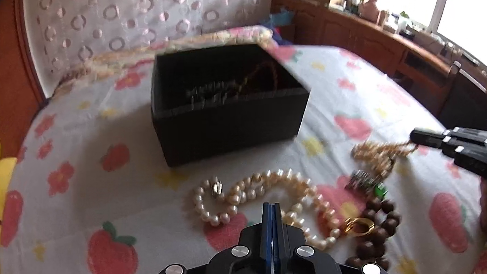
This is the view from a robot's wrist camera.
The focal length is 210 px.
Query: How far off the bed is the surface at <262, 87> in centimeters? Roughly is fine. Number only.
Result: 2
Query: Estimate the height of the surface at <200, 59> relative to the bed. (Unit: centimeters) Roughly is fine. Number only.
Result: 4
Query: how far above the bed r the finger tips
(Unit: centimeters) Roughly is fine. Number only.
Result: 2
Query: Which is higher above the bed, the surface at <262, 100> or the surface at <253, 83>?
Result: surface at <262, 100>
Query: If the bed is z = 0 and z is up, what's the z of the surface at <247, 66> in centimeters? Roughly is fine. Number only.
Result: 3
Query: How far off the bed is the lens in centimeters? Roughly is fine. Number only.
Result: 14
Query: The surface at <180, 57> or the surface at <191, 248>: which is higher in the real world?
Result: surface at <180, 57>
